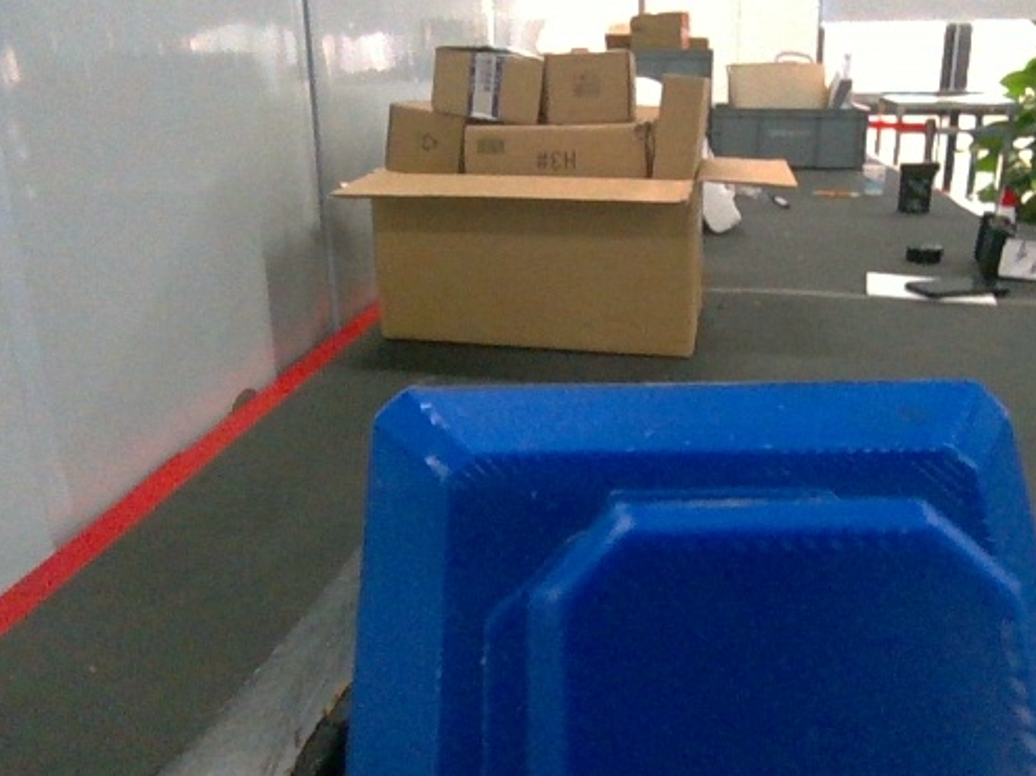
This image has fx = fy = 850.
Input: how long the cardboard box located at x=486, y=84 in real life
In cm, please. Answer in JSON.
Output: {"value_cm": 15.0}
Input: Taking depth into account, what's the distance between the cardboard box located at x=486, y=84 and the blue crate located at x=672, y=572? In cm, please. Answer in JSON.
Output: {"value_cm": 116.1}
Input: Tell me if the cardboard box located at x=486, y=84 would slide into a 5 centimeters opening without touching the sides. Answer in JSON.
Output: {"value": false}
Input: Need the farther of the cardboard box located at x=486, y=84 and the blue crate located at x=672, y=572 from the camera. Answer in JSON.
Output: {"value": "cardboard box"}
